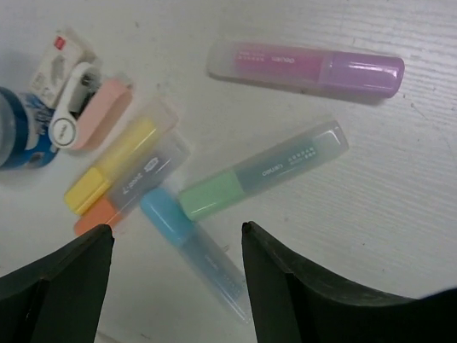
How far in front of the tool tip does the pink highlighter at (367,74) sit along the approach axis, ignoring sideways offset? Reply in plain English.

Roughly 9.8 cm ahead of the tips.

Left or right: which way must the jaws travel to line up with the green highlighter at (321,144)? Reply in plain English.

Right!

how much further does the gripper need to advance to be level with the green highlighter at (321,144)
Reply in plain English.

7.5 cm ahead.

My fingers vs the pink highlighter at (367,74): how far apart, left to right? Reply in plain English.

It comes to 11.4 cm to the right.

